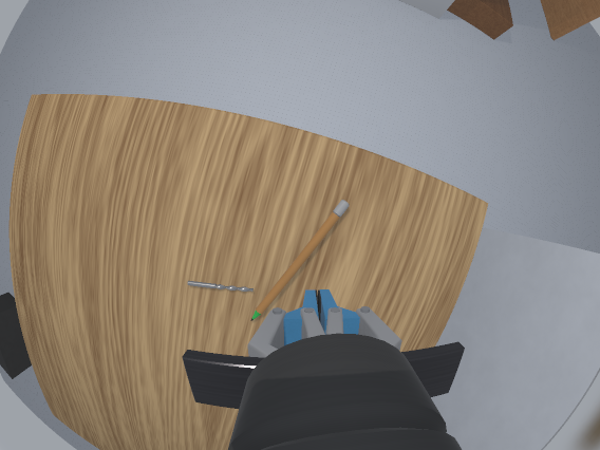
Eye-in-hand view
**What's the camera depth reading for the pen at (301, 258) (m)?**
0.217

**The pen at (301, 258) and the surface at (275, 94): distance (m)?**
1.092

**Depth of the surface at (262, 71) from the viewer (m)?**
1.063

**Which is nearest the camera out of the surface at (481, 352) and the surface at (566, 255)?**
surface at (566, 255)

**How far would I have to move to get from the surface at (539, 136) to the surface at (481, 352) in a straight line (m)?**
1.765

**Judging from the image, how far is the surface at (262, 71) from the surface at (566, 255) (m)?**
1.325

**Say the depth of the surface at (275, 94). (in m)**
1.079

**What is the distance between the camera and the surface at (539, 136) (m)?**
1.099

